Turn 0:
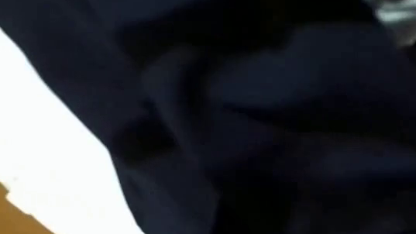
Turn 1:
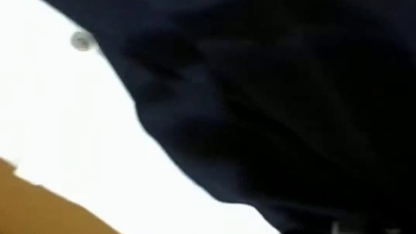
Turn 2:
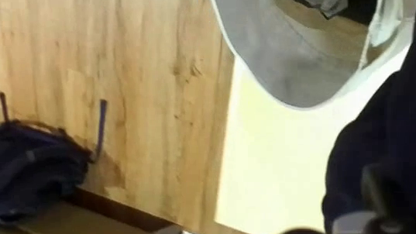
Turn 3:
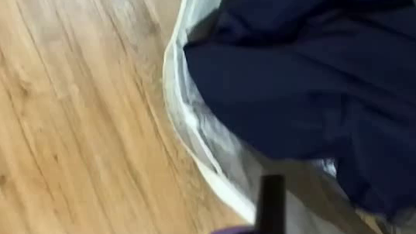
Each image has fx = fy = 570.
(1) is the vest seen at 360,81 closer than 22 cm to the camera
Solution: nope
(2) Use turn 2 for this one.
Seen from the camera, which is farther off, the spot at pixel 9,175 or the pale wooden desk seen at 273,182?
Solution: spot at pixel 9,175
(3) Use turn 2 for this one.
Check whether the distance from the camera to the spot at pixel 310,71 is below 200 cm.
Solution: yep
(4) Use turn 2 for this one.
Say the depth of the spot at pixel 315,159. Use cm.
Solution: 132.5
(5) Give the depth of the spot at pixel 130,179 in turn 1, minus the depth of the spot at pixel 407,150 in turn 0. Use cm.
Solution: 16.5
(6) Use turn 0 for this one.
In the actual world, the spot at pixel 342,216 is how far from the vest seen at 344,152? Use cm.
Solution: 1.7
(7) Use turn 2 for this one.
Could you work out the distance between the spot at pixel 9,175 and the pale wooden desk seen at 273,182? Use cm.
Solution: 111.1
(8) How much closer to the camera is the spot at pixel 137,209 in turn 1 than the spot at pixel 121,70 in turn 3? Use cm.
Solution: 110.9
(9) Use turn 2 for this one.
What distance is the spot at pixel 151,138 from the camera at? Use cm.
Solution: 209.6
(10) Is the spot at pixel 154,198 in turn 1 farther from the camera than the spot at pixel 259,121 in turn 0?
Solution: yep
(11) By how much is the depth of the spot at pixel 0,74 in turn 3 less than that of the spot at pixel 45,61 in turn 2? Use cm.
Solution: 54.0
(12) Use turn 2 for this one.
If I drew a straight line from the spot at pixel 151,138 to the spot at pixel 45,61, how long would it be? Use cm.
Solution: 45.0
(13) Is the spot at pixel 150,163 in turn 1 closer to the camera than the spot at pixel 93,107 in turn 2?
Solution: yep
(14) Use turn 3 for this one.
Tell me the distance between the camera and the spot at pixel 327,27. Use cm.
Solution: 45.8
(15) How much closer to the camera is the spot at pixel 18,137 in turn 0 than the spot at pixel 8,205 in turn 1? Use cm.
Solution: 12.5
